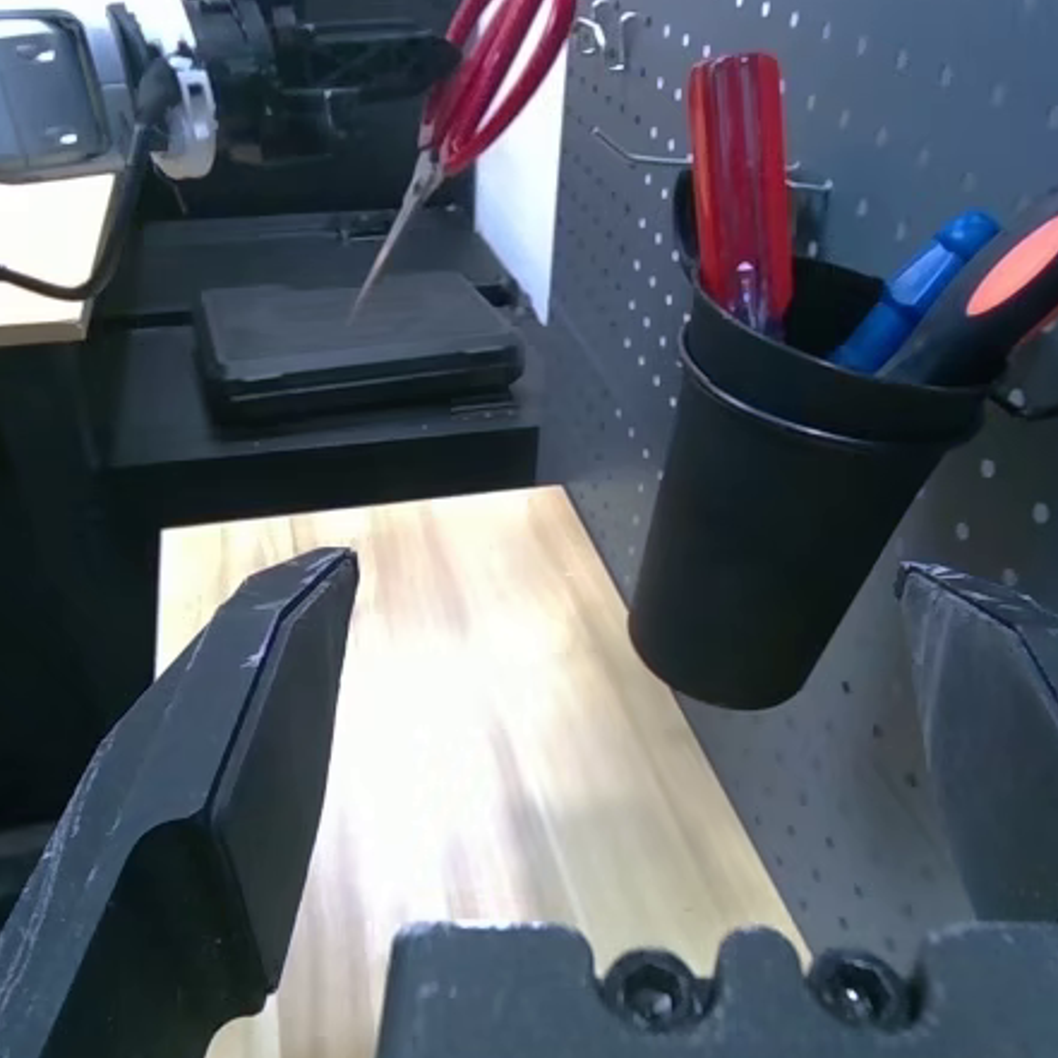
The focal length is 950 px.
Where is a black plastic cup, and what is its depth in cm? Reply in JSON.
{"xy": [797, 454], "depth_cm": 23.0}
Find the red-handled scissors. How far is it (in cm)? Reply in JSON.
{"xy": [461, 123], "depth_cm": 35.5}
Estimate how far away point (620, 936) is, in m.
0.445
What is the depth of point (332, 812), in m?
0.486
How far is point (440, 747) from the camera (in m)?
0.527
